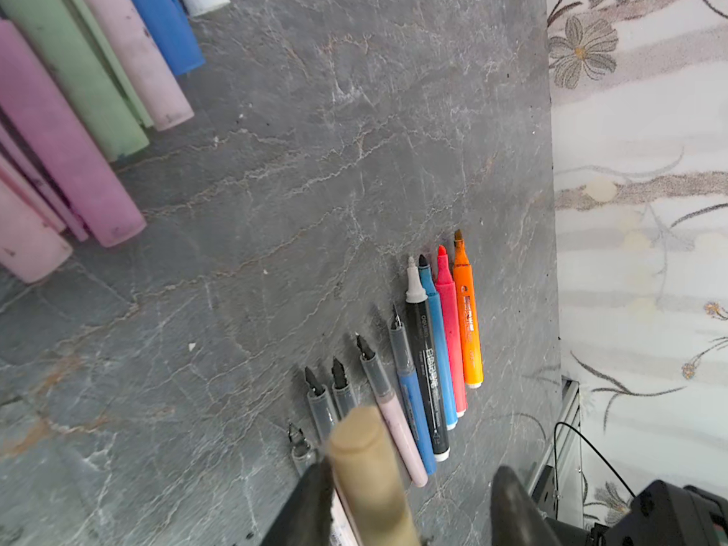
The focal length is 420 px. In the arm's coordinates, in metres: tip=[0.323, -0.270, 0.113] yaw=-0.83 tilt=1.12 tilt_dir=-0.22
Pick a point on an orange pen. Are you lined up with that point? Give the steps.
Orange pen: at (463, 276)
Going straight down, the gripper lands at: (168, 411)
Error right in the picture ≈ 0.215 m
Error up in the picture ≈ 0.044 m
Picture right, in the arm's axes = (cos(yaw), sin(yaw)) = (cos(-0.83), sin(-0.83)) = (0.675, -0.738)
Picture up, in the arm's axes = (-sin(yaw), cos(yaw)) = (0.738, 0.675)
Move = error right × picture right + error up × picture up = 0.215 × (0.675, -0.738) + 0.044 × (0.738, 0.675) = (0.178, -0.129) m
New position = tip + move = (0.323, -0.270) + (0.178, -0.129) = (0.501, -0.399) m
Length of the move = √(0.178² + (-0.129)²) = 0.220 m
Lined up (within 0.02 m)? 0.220 ≥ 0.02, so no
